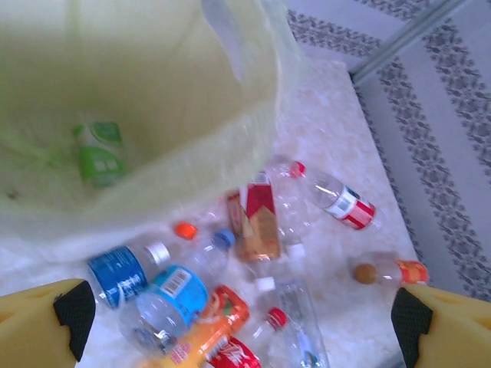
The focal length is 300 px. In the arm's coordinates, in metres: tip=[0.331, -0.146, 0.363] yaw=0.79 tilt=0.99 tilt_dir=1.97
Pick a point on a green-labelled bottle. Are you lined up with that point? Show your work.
Green-labelled bottle: at (98, 152)
Going straight down, the gripper lands at: (99, 315)
Gap right in the picture ≈ -0.044 m
Gap up in the picture ≈ 0.183 m
Picture right, in the arm's axes = (cos(yaw), sin(yaw)) = (cos(0.79), sin(0.79)) = (0.704, 0.710)
Picture up, in the arm's axes = (-sin(yaw), cos(yaw)) = (-0.710, 0.704)
Move = gap right * picture right + gap up * picture up = -0.044 * (0.704, 0.710) + 0.183 * (-0.710, 0.704) = (-0.161, 0.098) m
Goal = tip + move = (0.331, -0.146) + (-0.161, 0.098) = (0.170, -0.048) m
Length of the move = sqrt((-0.161)^2 + 0.098^2) = 0.188 m
Lined up (within 0.02 m)? 0.188 >= 0.02, so no
